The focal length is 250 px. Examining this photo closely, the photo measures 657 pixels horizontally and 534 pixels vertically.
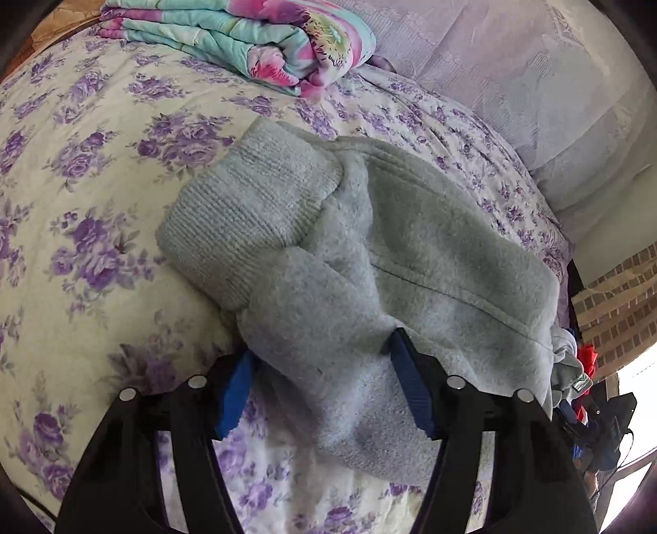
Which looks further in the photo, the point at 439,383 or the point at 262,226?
the point at 262,226

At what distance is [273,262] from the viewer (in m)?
0.10

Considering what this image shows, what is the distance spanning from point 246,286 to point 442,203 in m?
0.12

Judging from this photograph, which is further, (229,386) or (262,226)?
(262,226)

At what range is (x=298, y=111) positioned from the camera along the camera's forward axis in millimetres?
218

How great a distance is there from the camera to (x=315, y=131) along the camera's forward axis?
0.23 meters

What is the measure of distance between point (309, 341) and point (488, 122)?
721 mm

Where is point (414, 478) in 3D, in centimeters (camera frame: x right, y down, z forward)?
(4.8, 11.2, 9.5)

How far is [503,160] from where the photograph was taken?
0.51 m

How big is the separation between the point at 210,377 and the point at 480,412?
0.291 ft

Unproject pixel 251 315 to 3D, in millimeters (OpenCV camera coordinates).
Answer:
(-28, 17, 94)

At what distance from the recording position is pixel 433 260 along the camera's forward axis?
13.6 centimetres

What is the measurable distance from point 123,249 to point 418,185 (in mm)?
164

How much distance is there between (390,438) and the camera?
0.331 feet

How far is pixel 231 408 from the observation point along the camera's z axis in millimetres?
70

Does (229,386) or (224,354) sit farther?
(224,354)

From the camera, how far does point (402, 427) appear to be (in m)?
0.10

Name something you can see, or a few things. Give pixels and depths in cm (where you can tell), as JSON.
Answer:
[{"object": "ribbed cuff", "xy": [246, 213], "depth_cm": 9.7}, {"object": "folded turquoise quilt", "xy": [254, 36]}, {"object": "cream bedspread", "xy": [81, 173]}, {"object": "grey fleece pants", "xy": [369, 254]}]
